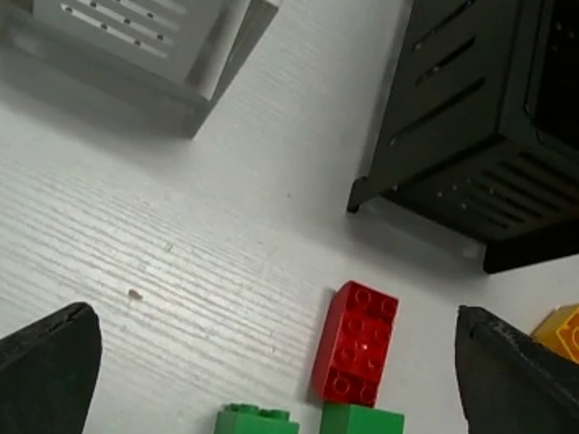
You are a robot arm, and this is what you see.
### How far left or right of the fingertips is the orange-yellow brick located at x=568, y=332, in millimeters?
right: 172 millimeters

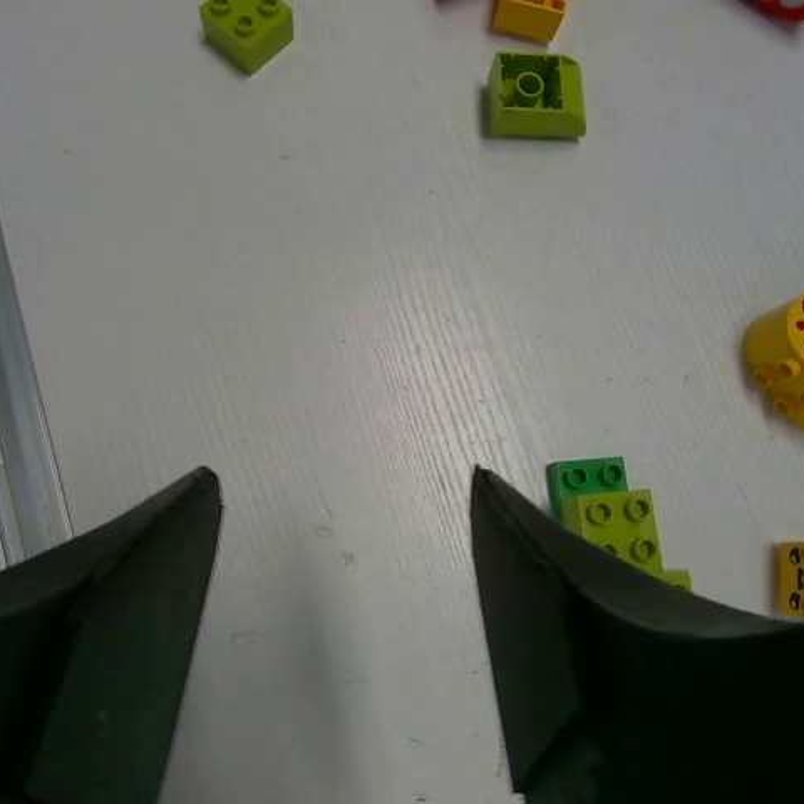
### How far left or right of the fingertips is the green brick located at x=247, y=32, in millimeters?
left: 54 millimeters

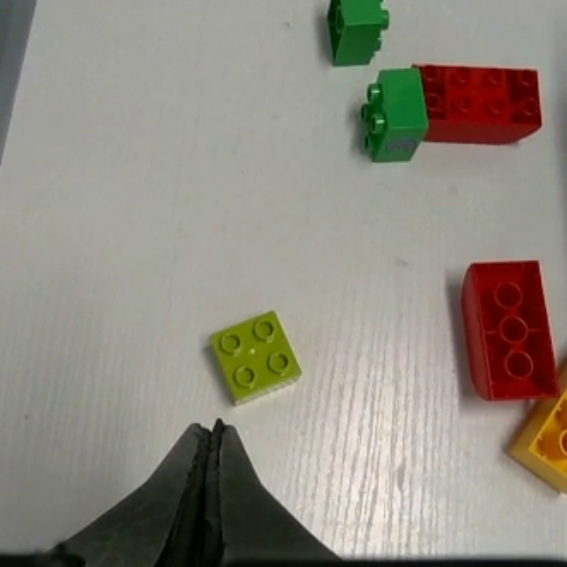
### How far left or right of the fingertips is the yellow-green brick located at x=252, y=352, in millimeters?
right: 11 millimeters

